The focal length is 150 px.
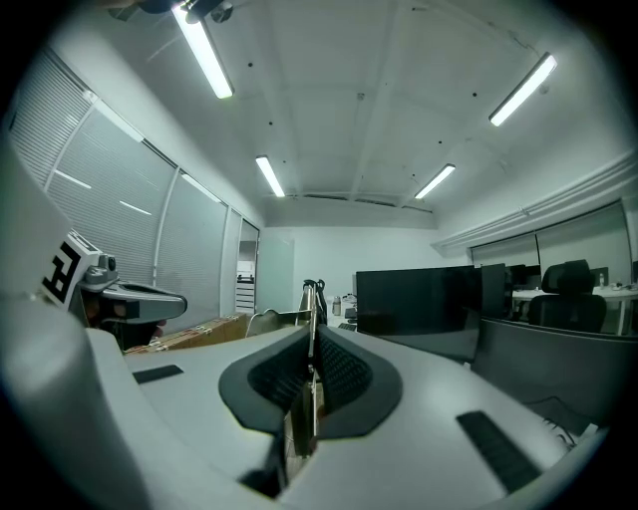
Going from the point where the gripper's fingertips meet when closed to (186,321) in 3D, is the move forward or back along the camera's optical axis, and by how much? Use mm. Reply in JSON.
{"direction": "forward", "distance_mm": 1399}

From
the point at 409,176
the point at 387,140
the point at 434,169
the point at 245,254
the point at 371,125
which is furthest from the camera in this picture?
the point at 245,254

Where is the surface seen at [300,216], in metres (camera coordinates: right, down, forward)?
(-0.516, -1.042, 4.231)

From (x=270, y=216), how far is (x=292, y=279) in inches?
76.75

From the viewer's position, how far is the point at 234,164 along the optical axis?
106.04 inches

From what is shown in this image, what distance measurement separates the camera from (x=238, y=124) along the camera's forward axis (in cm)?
200.7

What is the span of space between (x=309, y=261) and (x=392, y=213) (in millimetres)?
2820

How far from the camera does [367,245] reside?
3.972 metres

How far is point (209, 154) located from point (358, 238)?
12.569ft

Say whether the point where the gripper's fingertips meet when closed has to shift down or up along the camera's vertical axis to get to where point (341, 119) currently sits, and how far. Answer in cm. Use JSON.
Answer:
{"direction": "up", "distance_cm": 224.8}

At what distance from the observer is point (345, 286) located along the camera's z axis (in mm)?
3764

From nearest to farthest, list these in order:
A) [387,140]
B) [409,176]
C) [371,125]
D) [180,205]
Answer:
1. [180,205]
2. [371,125]
3. [387,140]
4. [409,176]

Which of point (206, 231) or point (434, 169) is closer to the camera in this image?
point (206, 231)

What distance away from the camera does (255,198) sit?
3714 mm

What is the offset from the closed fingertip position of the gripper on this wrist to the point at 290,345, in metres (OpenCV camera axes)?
(-0.009, 0.001, -0.028)

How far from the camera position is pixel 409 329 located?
0.577 metres

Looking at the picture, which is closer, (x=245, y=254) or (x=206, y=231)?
(x=206, y=231)

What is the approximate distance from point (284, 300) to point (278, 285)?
16.36 inches

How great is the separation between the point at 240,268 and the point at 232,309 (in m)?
1.405

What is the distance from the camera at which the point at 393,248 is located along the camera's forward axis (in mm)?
3910

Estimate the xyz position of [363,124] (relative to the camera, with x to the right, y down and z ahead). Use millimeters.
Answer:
(743, -2142, 1993)

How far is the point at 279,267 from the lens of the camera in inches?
151.70

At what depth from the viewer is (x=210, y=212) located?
2.083m

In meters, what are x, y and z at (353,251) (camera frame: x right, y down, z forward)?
(0.930, -0.037, 3.958)

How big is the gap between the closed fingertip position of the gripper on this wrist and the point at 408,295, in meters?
0.654

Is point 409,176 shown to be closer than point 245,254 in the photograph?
Yes

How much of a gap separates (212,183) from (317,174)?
237.8 centimetres
